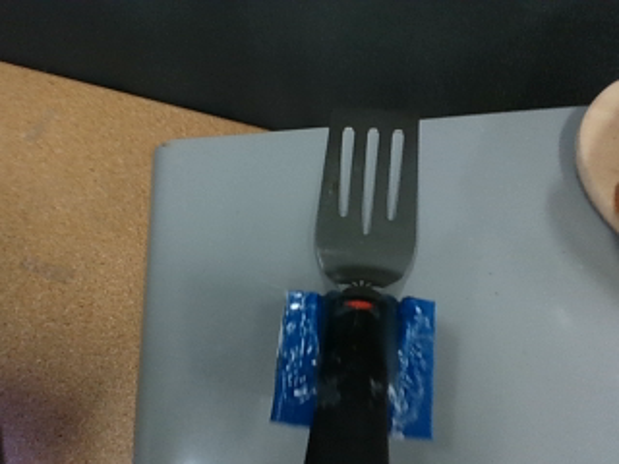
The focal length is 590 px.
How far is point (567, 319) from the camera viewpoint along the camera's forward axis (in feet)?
0.76

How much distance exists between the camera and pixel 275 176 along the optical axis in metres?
0.26

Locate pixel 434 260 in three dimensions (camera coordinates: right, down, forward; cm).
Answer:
(4.7, 1.2, 24.4)

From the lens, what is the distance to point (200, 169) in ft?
0.88

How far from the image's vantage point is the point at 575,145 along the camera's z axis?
0.26 metres

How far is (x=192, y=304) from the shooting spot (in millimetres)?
239

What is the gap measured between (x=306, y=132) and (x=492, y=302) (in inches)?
4.42

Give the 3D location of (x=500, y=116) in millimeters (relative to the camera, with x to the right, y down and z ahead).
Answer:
(83, -53, 275)

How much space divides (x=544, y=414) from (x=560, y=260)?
6.3 centimetres

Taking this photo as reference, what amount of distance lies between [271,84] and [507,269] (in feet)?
1.10

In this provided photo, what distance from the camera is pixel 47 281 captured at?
0.51 meters

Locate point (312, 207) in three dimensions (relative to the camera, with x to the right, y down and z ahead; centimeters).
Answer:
(-0.3, -1.0, 25.6)

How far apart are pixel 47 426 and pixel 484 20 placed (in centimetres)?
43.6

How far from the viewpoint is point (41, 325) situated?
0.49 meters

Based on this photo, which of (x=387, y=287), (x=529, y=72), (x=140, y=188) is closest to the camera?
(x=387, y=287)

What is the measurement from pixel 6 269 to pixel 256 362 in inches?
15.01

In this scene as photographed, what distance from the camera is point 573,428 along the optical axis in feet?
0.70

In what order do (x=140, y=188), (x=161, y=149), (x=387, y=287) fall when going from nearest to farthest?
(x=387, y=287) < (x=161, y=149) < (x=140, y=188)

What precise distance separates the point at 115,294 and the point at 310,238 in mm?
311

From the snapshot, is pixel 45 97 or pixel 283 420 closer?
pixel 283 420

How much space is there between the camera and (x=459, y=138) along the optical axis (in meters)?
0.27

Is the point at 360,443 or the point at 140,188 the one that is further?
the point at 140,188

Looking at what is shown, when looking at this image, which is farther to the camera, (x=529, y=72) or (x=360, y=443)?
(x=529, y=72)
